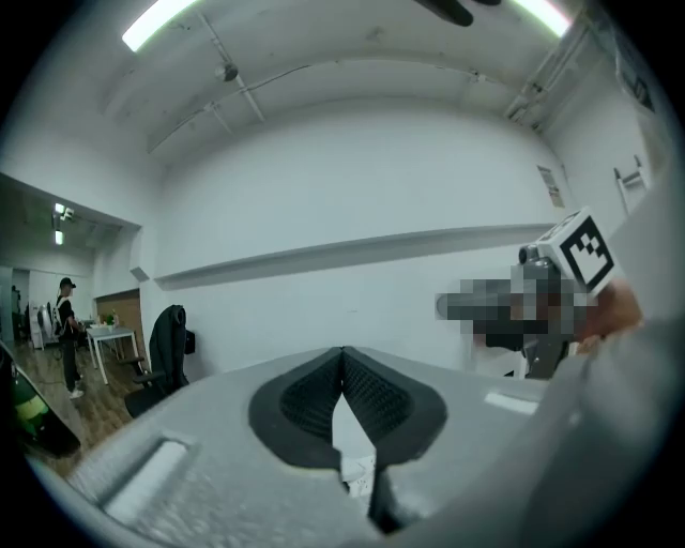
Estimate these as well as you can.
Prompt: Report the point-to-point distance between the surface at (x=455, y=366) and the surface at (x=376, y=305). Report lengths in centimetres. Round it.
Response: About 86 cm.

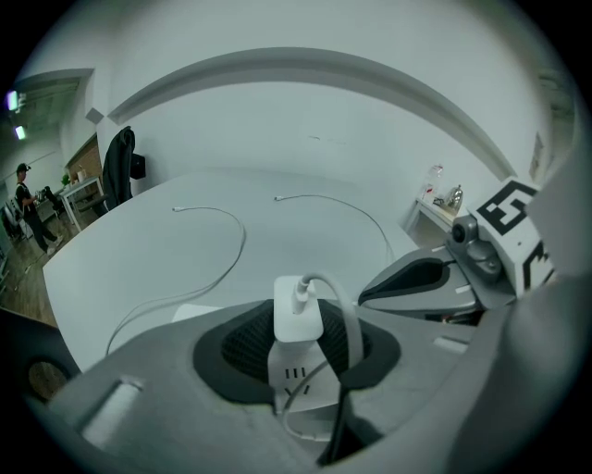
Prompt: Report the point-to-point distance between the surface at (x=347, y=150) and the surface at (x=168, y=230). Report lengths in centimetres. Round it.
Response: About 100 cm.

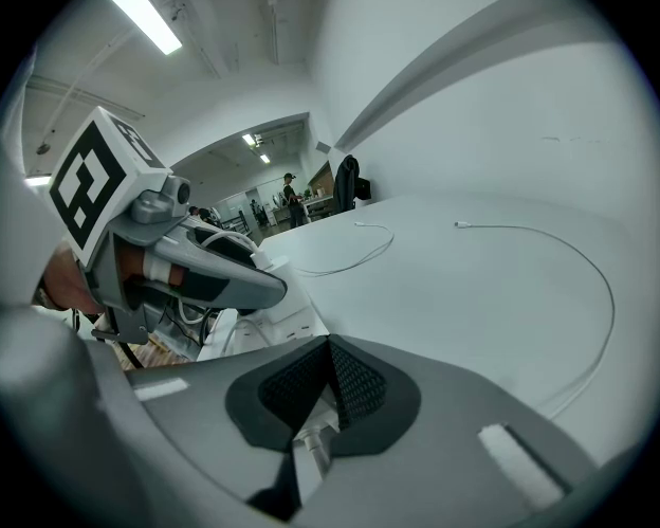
Prompt: Report the point-to-point distance between the surface at (x=313, y=188) and the surface at (x=398, y=148). Report lengths in centimetres. Round it.
Response: About 403 cm.

